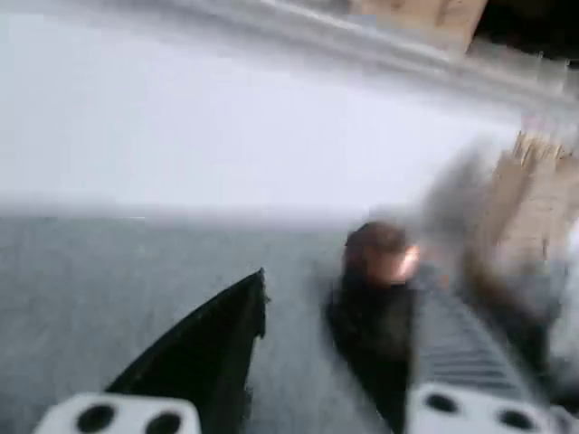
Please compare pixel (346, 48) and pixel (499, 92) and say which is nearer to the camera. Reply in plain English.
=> In this photo, of pixel (346, 48) and pixel (499, 92), the one closer to the camera is pixel (346, 48).
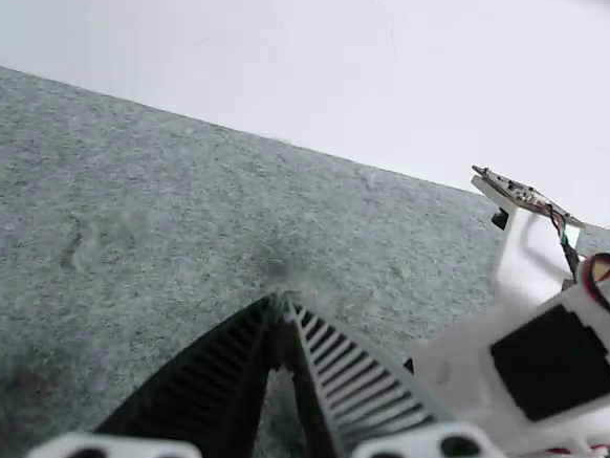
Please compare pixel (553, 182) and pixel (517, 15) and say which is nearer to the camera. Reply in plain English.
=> In this photo, of pixel (553, 182) and pixel (517, 15), the one closer to the camera is pixel (517, 15).
